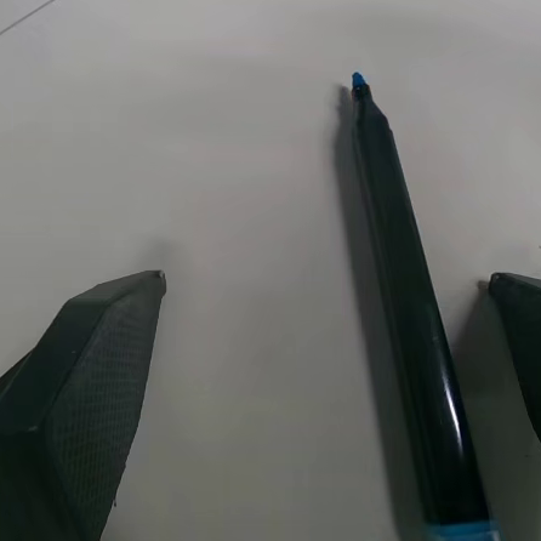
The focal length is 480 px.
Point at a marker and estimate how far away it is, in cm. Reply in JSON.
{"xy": [456, 511], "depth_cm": 7.5}
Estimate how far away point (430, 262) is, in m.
0.104
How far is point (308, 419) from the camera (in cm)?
8.8
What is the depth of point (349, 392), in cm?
9.1
